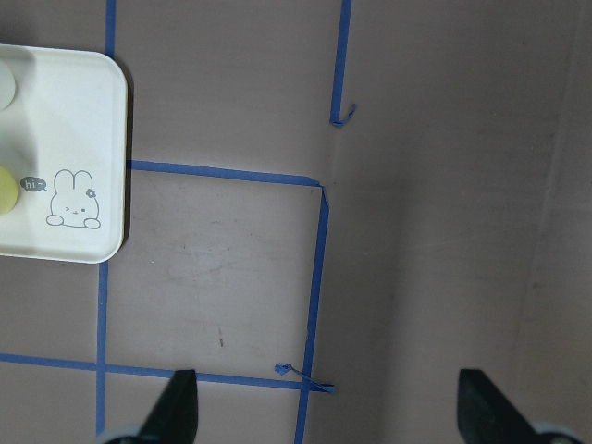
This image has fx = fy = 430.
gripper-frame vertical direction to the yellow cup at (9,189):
Up.
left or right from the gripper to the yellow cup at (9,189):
Left.
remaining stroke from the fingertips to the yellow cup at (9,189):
29.5 cm.
